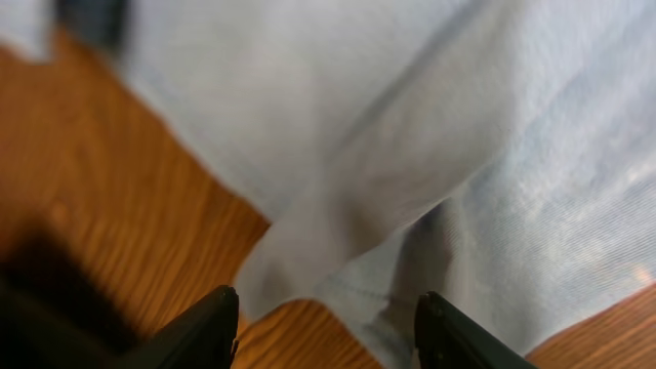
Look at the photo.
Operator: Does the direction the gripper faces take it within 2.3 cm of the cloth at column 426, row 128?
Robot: No
